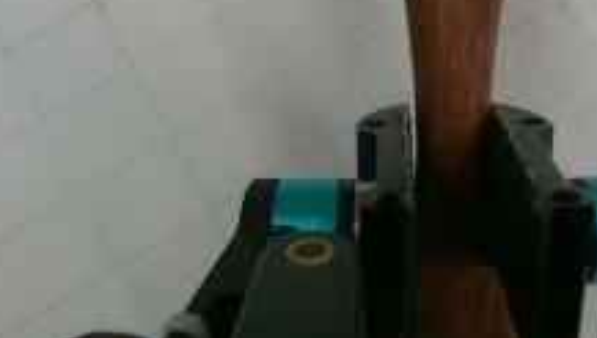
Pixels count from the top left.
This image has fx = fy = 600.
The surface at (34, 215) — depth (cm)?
14.7 centimetres
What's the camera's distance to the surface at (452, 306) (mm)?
93 millimetres
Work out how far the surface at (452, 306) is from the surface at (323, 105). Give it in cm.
6.0 centimetres
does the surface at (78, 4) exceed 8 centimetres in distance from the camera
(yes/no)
yes
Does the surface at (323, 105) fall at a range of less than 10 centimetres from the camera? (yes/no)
no
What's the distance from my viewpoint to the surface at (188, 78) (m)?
0.143 metres
